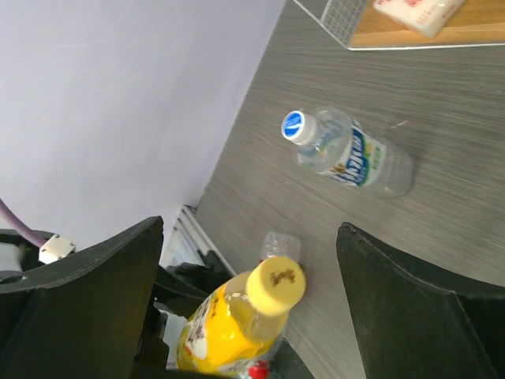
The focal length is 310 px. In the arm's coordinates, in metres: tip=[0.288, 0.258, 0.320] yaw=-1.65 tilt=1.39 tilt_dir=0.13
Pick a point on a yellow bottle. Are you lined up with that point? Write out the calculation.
Yellow bottle: pixel (233, 328)
Spot straight below the gripper: (467, 281)
Gap right in the image ≈ -0.064 m
Gap up in the image ≈ -0.045 m
Image right, in the arm's axes = (cos(yaw), sin(yaw)) = (cos(-1.65), sin(-1.65)) = (-0.079, -0.997)
Image up, in the arm's axes = (-sin(yaw), cos(yaw)) = (0.997, -0.079)
Move = gap right × image right + gap up × image up = -0.064 × (-0.079, -0.997) + (-0.045) × (0.997, -0.079) = (-0.040, 0.067) m
Goal = tip + move = (0.288, 0.258) + (-0.040, 0.067) = (0.248, 0.325) m
Length of the move = √((-0.040)² + 0.067²) = 0.078 m
Lined up (within 0.02 m)? 0.078 ≥ 0.02, so no
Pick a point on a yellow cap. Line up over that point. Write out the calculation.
Yellow cap: pixel (276, 284)
Spot straight below the gripper: (467, 281)
Gap right in the image ≈ -0.014 m
Gap up in the image ≈ -0.023 m
Image right, in the arm's axes = (cos(yaw), sin(yaw)) = (cos(-1.65), sin(-1.65)) = (-0.079, -0.997)
Image up, in the arm's axes = (-sin(yaw), cos(yaw)) = (0.997, -0.079)
Move = gap right × image right + gap up × image up = -0.014 × (-0.079, -0.997) + (-0.023) × (0.997, -0.079) = (-0.022, 0.016) m
Goal = tip + move = (0.288, 0.258) + (-0.022, 0.016) = (0.266, 0.274) m
Length of the move = √((-0.022)² + 0.016²) = 0.027 m
Lined up before moving (within 0.02 m)? 0.027 ≥ 0.02, so no
